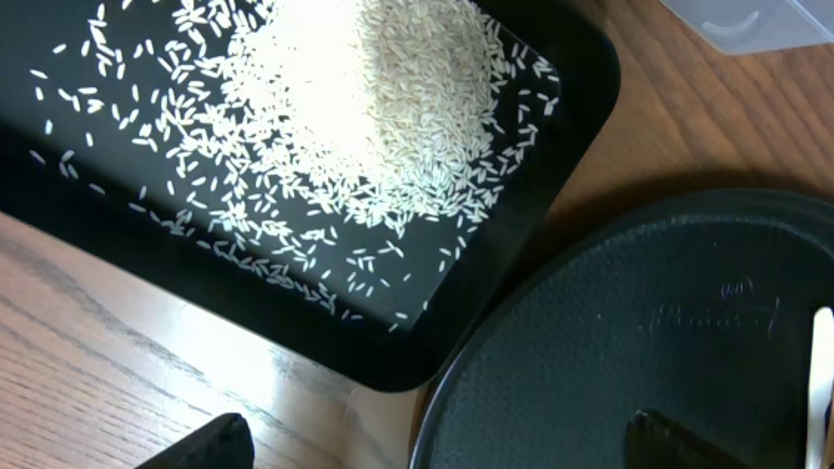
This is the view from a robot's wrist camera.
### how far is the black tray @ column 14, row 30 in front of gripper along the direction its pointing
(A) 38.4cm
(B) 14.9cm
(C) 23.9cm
(B) 14.9cm

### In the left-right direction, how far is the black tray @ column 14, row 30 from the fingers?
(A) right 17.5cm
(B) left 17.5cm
(B) left 17.5cm

